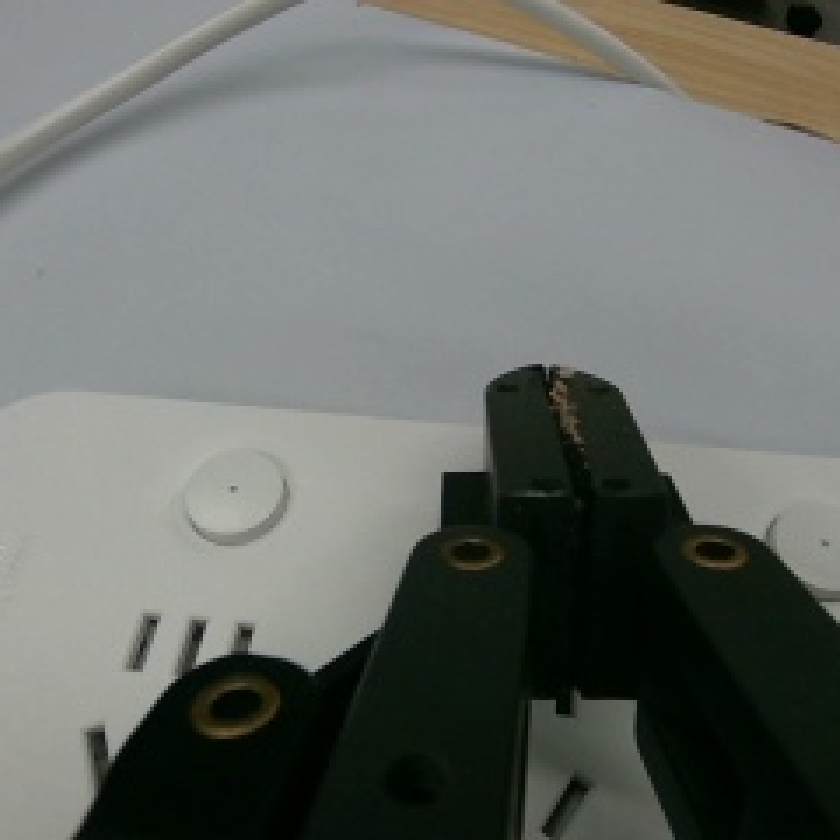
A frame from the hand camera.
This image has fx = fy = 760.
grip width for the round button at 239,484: 1.5 cm
